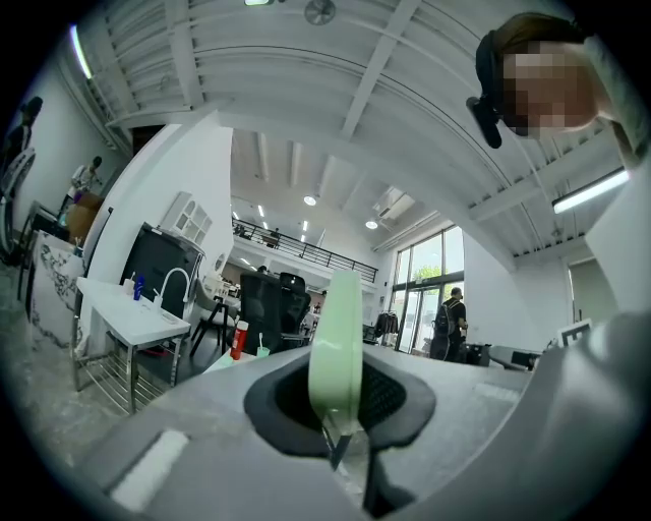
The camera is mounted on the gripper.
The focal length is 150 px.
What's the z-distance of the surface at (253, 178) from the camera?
6.298 metres.
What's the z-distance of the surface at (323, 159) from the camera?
4.959 metres.
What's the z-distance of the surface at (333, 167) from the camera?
5.025 metres.
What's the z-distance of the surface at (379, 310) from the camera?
6.025 metres.
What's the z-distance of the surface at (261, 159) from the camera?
5.144 metres.
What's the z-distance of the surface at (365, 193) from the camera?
5.684 metres.
